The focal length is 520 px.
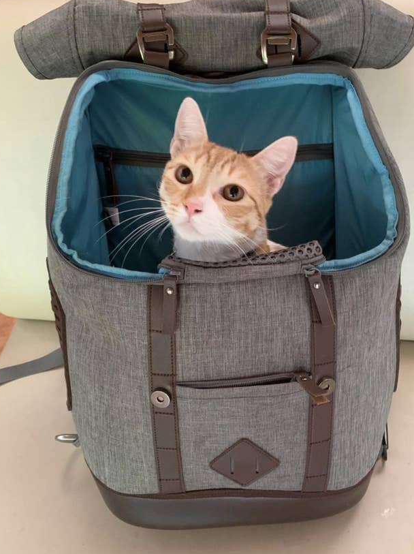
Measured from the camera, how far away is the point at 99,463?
0.65 metres

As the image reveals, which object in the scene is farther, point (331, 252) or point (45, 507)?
point (331, 252)

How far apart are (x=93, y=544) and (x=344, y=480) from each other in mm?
339

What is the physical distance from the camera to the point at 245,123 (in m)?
0.87

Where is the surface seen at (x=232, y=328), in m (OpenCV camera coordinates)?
(0.03, 0.05, 0.56)

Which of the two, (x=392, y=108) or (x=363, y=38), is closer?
(x=363, y=38)

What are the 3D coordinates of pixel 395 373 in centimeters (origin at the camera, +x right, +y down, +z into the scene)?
(26, 13, 73)

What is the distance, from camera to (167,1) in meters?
0.80

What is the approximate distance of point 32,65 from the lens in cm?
71

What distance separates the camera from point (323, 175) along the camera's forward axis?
2.88 ft

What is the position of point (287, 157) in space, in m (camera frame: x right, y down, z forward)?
(0.11, -0.16, 0.69)

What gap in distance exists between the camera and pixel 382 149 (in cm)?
63

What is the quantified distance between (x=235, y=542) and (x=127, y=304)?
360 millimetres

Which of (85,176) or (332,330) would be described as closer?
(332,330)

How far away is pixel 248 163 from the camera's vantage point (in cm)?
72

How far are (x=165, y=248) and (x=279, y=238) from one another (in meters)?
0.21

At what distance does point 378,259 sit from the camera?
54cm

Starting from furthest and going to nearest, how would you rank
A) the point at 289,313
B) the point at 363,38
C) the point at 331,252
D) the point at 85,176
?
the point at 331,252 > the point at 85,176 > the point at 363,38 > the point at 289,313

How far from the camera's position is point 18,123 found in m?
0.86

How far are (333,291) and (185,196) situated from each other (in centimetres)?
25

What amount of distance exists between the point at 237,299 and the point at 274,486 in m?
0.26

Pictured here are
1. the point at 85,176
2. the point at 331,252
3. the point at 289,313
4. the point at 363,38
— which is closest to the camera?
the point at 289,313
